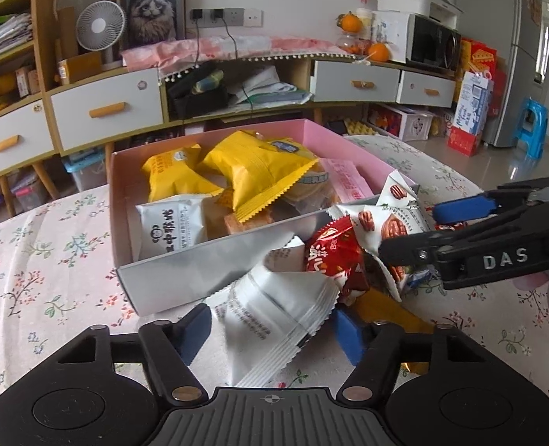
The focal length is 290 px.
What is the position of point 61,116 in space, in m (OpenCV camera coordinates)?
(-0.673, -0.351, 0.699)

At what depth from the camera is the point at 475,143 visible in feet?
4.260

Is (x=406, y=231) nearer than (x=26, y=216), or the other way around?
(x=406, y=231)

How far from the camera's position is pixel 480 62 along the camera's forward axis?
3.836ft

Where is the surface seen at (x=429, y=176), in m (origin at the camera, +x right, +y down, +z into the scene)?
(0.215, -0.067, 0.362)

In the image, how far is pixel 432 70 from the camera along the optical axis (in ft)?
4.045

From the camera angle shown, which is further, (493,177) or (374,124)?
(374,124)

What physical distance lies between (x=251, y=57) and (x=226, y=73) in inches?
4.73

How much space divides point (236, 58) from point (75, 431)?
103.9cm

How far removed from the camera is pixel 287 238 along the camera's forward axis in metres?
0.194

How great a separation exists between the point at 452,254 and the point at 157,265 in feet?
0.509

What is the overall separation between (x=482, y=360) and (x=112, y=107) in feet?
3.278

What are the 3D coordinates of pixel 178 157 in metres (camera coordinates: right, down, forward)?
(-0.090, -0.063, 0.259)

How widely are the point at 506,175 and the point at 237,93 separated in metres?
1.485

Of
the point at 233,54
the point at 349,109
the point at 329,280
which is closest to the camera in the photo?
the point at 329,280

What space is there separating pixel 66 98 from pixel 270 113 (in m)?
0.729

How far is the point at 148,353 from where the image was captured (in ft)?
0.245

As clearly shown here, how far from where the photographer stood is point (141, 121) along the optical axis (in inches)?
33.60

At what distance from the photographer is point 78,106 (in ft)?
2.345

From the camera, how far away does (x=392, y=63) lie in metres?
1.175

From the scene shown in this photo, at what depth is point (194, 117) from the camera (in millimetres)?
927

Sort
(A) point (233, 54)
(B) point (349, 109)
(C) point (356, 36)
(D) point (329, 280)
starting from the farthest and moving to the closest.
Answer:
(B) point (349, 109)
(C) point (356, 36)
(A) point (233, 54)
(D) point (329, 280)
